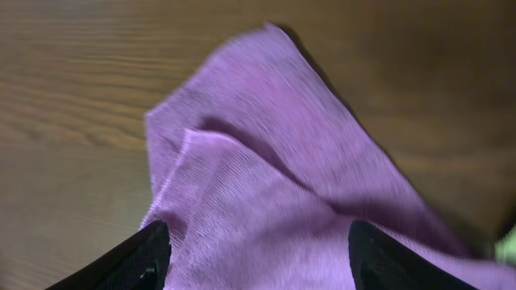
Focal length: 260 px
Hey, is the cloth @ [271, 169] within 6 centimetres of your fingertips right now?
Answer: No
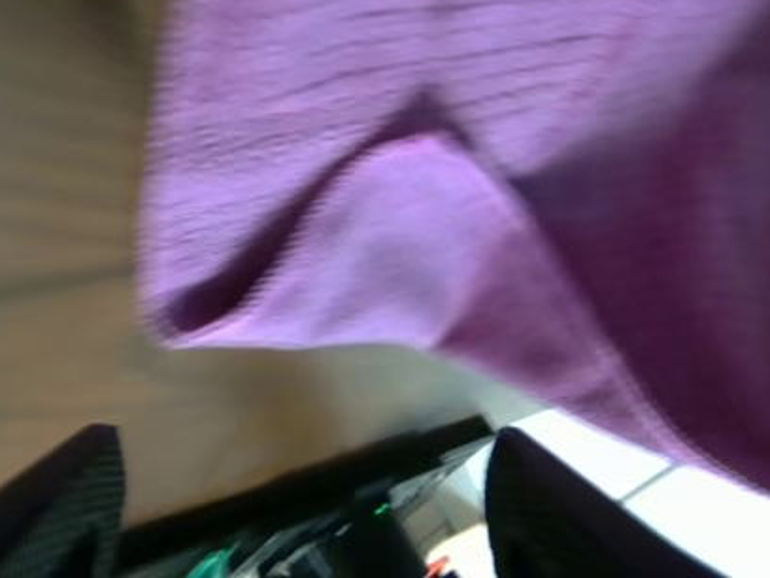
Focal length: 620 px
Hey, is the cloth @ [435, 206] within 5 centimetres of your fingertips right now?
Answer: No
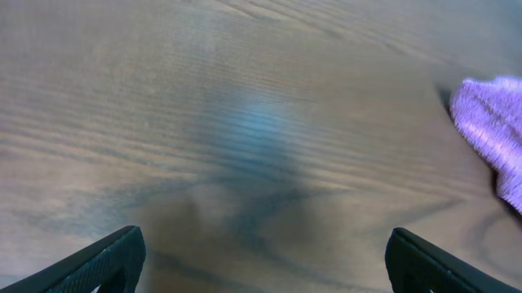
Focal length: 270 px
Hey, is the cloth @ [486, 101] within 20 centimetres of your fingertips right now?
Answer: No
